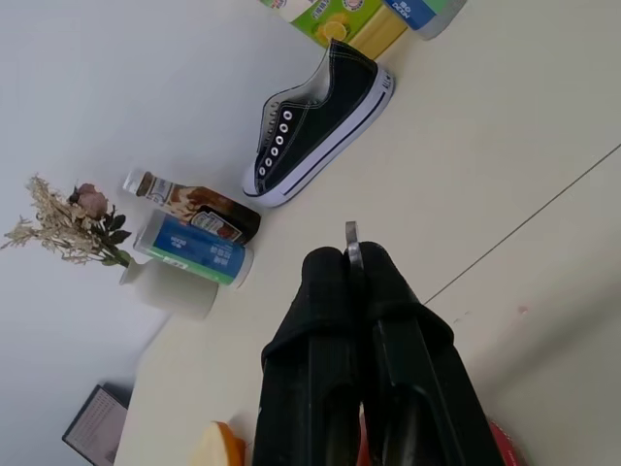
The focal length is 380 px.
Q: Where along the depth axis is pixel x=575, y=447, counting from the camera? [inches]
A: About 5.7 in from the camera.
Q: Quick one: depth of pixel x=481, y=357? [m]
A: Close to 0.190 m.
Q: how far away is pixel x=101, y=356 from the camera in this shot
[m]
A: 0.852 m or so.
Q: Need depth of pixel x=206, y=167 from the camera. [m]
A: Around 0.589 m.
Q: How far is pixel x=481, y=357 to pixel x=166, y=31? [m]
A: Estimated: 0.510 m.
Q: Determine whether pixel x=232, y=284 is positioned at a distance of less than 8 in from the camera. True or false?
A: False.
